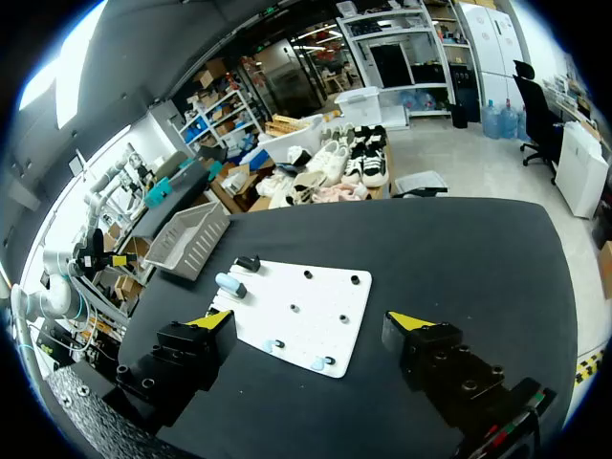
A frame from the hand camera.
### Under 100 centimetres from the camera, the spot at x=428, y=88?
No.

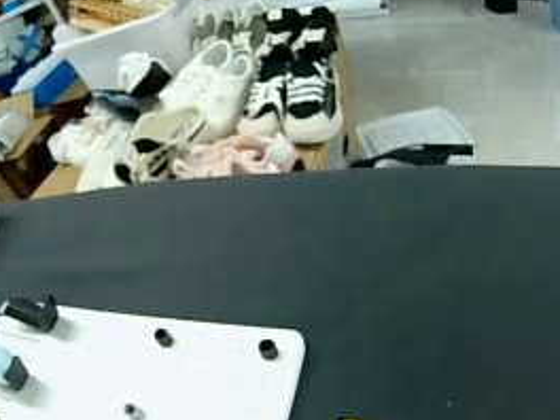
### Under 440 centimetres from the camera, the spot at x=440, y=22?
Yes.

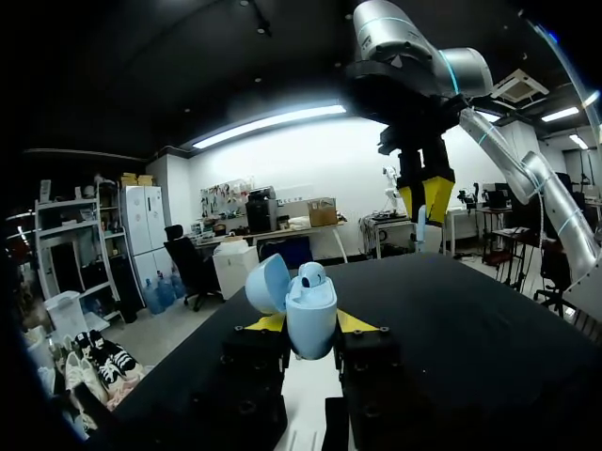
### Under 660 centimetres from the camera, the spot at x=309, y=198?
Yes.

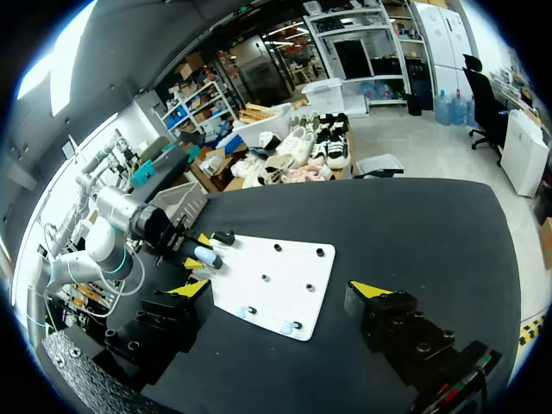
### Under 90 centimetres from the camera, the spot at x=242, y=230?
Yes.

